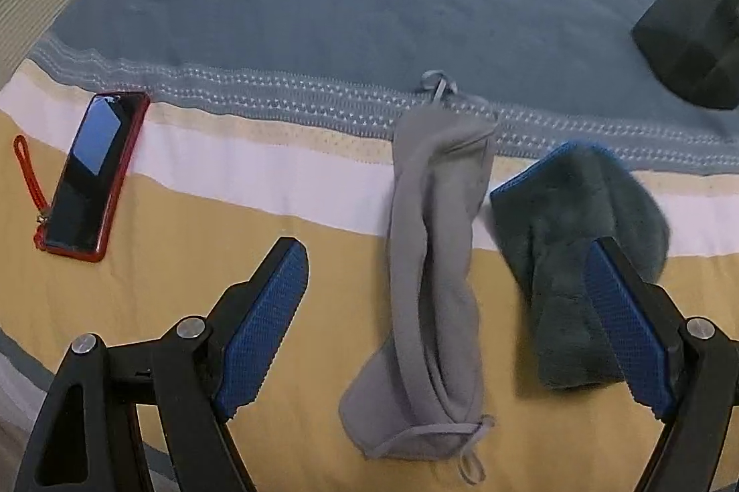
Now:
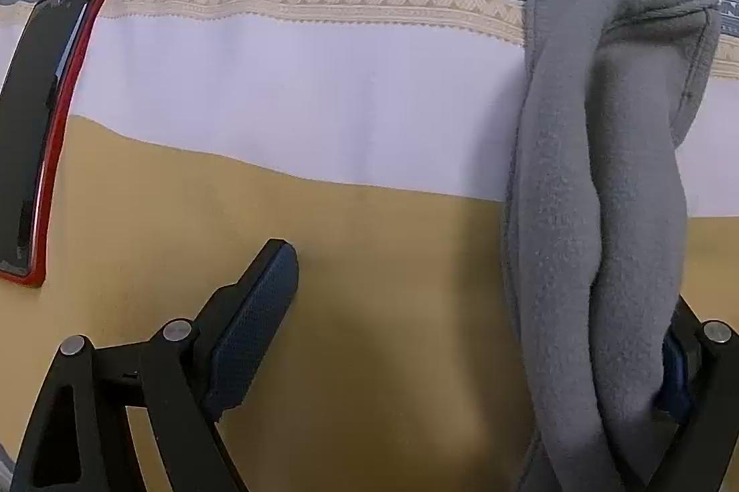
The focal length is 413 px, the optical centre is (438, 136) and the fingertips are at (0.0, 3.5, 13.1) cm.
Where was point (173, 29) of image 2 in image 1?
[195, 138]
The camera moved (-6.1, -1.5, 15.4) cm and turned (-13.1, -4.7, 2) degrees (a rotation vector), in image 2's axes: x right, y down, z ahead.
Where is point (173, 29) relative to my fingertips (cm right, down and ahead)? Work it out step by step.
In image 1: (195, 138)
Lens distortion: too large to triangulate
Depth by eye ≈ 13.8 cm
Right of the camera ≈ -10.7 cm
Down from the camera ≈ -4.3 cm
From the fingertips = (right, down, depth) - fingertips = (-10.7, -4.3, 13.8) - (0.0, 3.5, 13.1) = (-10.7, -7.8, 0.7) cm
If I closed now, would that point be between the fingertips? no
